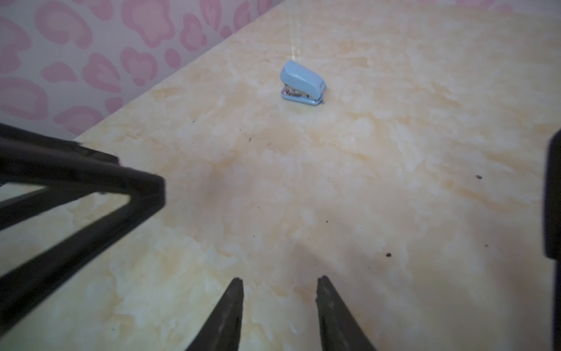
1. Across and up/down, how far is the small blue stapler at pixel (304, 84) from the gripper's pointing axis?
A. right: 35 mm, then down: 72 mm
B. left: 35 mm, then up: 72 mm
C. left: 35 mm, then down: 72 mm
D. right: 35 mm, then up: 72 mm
D. right: 35 mm, then up: 72 mm
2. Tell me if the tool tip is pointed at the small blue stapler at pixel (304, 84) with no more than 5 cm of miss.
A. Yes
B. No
B. No
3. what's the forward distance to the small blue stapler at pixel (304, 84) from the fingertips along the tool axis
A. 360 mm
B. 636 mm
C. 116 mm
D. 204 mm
D. 204 mm
